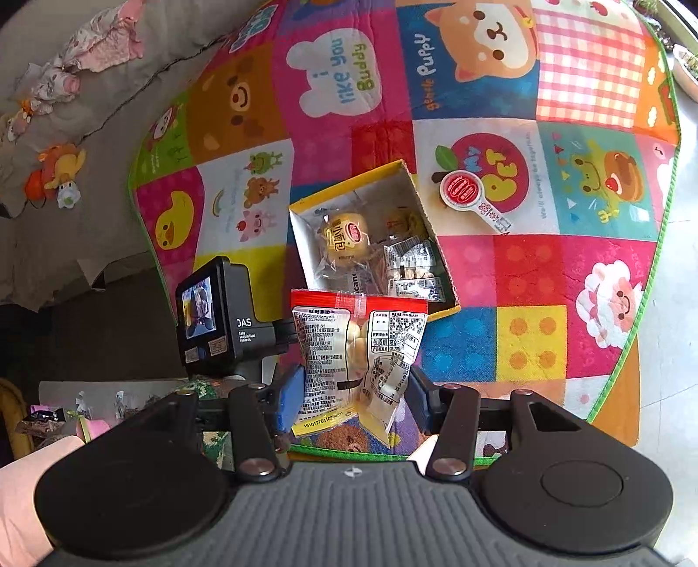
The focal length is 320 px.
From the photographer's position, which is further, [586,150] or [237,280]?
[586,150]

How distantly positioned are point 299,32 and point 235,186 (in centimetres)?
29.3

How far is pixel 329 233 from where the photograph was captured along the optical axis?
1.329 ft

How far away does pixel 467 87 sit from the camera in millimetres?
380

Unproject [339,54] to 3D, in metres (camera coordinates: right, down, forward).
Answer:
(-0.019, -0.334, 0.363)

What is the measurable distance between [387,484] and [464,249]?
0.404 m

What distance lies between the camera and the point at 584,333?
35.5 cm

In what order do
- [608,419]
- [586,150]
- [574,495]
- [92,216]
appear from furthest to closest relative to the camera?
[92,216]
[586,150]
[608,419]
[574,495]

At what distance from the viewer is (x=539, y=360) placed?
14.62 inches

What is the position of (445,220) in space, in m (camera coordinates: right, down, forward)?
(0.126, -0.102, 0.428)

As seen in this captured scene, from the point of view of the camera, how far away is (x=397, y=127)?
1.496 feet

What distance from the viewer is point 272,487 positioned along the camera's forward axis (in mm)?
51

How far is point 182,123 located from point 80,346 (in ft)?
4.400

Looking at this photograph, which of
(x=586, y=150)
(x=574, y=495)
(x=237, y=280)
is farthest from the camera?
(x=586, y=150)

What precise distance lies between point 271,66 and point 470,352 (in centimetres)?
49.9

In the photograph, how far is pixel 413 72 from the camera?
0.373 meters

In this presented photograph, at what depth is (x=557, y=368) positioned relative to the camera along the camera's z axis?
361mm

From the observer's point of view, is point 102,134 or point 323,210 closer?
point 323,210

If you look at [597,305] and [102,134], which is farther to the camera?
[102,134]

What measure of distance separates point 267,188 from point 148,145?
1.015ft

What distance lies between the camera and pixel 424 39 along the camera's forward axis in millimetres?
329

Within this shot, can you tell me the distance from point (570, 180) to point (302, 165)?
42.3cm

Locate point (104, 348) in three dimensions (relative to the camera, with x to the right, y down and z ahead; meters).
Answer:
(-1.094, 0.234, 1.109)
